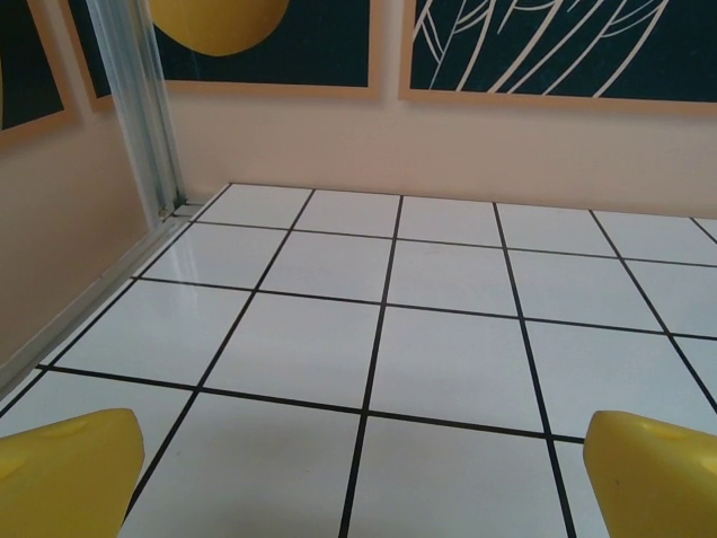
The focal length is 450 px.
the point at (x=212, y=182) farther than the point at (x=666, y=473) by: 18.0 in
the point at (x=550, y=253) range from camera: 15.6 in
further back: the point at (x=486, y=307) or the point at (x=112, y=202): the point at (x=112, y=202)
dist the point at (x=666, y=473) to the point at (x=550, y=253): 13.9 in
